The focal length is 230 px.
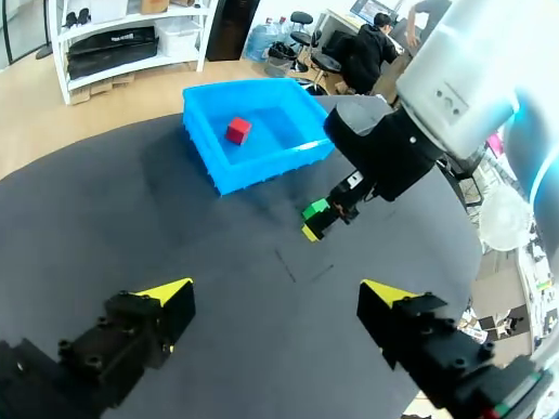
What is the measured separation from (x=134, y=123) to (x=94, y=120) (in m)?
1.19

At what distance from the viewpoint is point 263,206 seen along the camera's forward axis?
0.33 metres

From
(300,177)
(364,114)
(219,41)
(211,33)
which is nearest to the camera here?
(364,114)

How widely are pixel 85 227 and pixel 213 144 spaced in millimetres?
207

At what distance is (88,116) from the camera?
0.98m

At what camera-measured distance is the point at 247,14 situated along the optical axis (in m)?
1.32

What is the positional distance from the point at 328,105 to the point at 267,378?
57.8cm

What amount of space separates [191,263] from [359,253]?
25.3 cm

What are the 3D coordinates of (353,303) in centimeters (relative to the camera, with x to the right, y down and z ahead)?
(11.0, 14.0, 30.6)

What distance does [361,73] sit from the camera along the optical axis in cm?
155.2

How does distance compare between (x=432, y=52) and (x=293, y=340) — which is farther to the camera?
(x=293, y=340)

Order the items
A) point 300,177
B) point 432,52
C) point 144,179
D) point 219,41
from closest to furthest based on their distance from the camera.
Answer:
point 432,52
point 144,179
point 300,177
point 219,41

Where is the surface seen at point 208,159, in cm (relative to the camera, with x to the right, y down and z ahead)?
(-9.6, -6.7, 29.4)

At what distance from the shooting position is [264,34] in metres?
1.57

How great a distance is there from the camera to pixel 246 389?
0.20 m

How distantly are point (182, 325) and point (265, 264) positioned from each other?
7.96 inches

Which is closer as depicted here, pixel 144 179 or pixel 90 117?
pixel 144 179

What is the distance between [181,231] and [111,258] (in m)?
0.10

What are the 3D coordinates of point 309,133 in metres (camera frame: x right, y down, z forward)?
(0.057, -0.144, 0.417)

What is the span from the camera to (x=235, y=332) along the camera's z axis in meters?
0.24

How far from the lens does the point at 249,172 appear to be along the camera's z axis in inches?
11.44

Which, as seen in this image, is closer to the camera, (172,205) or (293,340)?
(293,340)

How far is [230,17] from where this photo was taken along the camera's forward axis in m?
1.28
